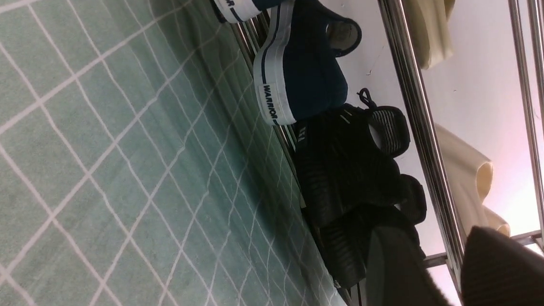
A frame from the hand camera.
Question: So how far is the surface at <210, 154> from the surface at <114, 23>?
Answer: 163 millimetres.

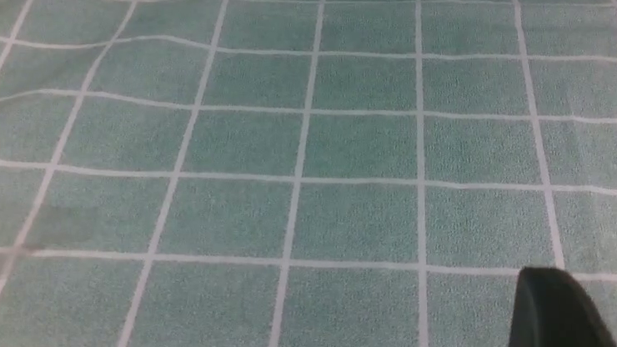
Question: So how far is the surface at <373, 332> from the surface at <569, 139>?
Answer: 122 millimetres.

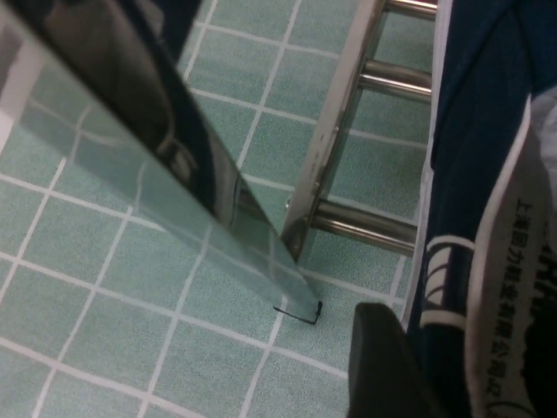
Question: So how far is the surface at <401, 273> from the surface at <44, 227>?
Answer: 186 millimetres.

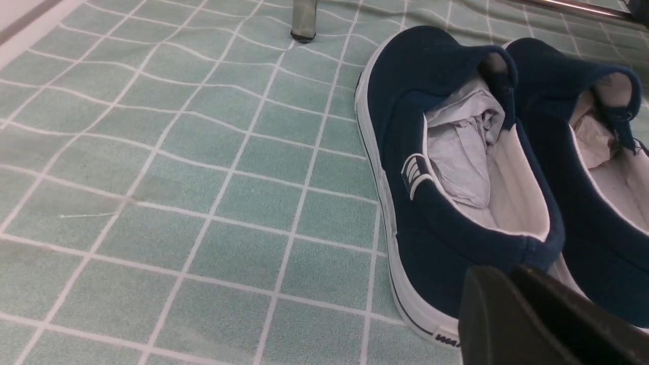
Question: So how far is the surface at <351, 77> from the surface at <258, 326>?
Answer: 239 millimetres.

